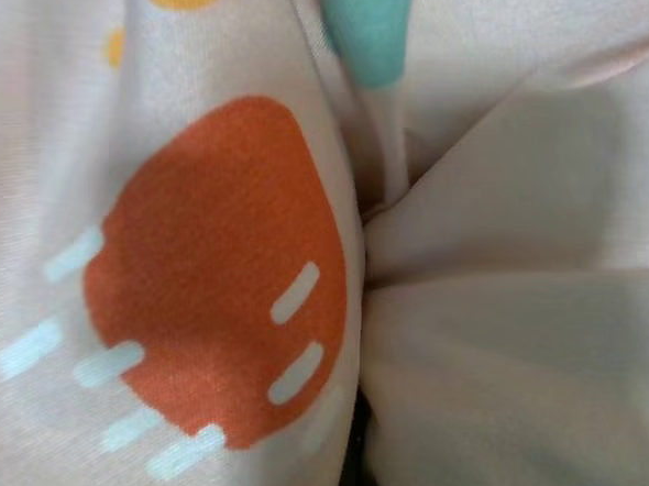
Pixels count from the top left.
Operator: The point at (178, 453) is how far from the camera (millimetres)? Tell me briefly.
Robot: Along the camera's viewing axis, the point at (178, 453) is 61 millimetres out.
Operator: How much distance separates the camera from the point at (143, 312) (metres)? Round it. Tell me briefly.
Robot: The camera is separated from the point at (143, 312) by 0.06 metres.
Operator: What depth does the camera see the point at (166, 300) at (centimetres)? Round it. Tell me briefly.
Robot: From where the picture was taken, the point at (166, 300) is about 6 centimetres away.
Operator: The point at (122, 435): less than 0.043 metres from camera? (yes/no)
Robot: no
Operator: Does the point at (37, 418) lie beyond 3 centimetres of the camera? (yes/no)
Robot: yes
